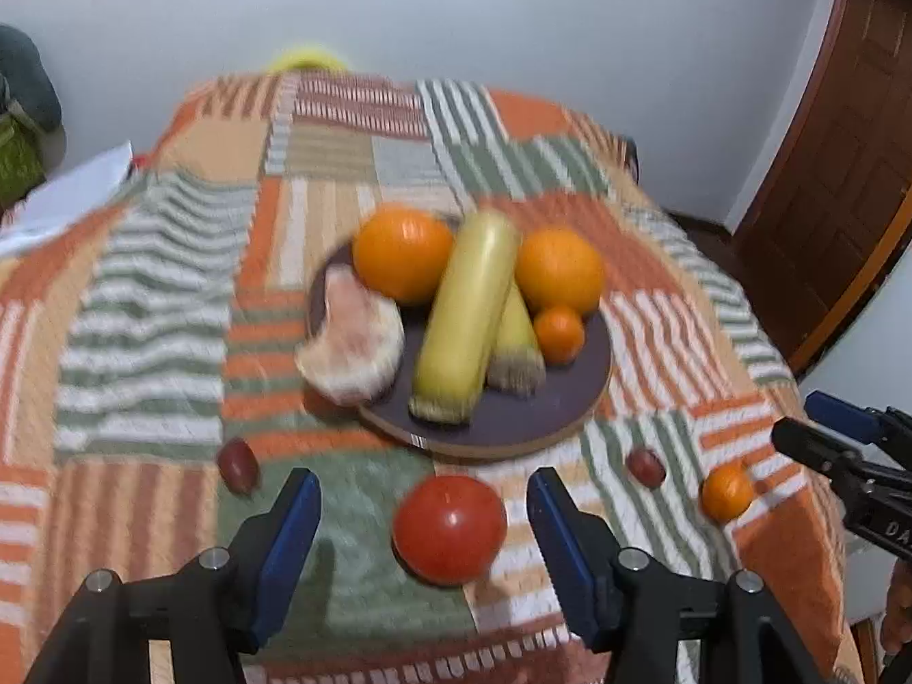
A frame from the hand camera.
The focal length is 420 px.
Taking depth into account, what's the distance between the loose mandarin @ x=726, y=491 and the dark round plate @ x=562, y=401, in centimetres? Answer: 12.5 cm.
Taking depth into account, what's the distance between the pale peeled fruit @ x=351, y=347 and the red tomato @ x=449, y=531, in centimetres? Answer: 10.2 cm.
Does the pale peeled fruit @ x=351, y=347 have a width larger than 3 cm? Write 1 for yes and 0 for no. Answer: 1
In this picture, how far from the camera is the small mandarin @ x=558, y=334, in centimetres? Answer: 23.8 cm.
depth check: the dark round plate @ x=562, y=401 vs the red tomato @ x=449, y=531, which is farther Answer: The dark round plate.
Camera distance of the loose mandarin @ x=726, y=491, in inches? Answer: 8.0 in.
